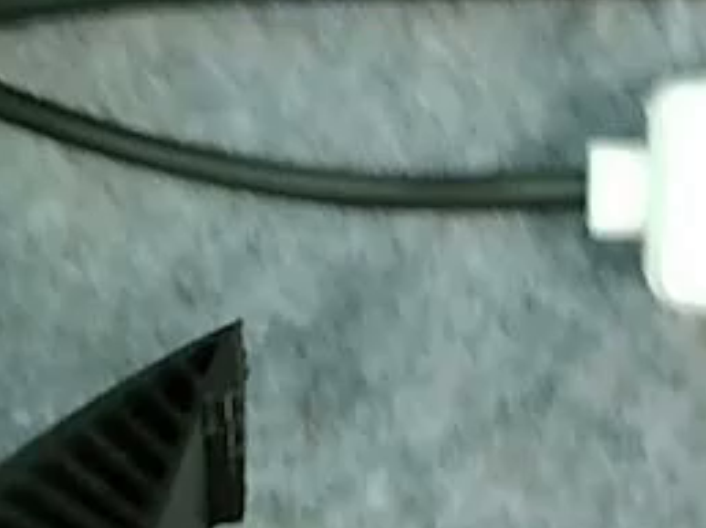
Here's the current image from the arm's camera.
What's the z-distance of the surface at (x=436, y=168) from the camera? 6.8 inches
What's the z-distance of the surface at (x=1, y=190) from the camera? 7.0 inches
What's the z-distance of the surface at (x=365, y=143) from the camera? 6.7 inches
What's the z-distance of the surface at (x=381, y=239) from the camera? 6.9 inches
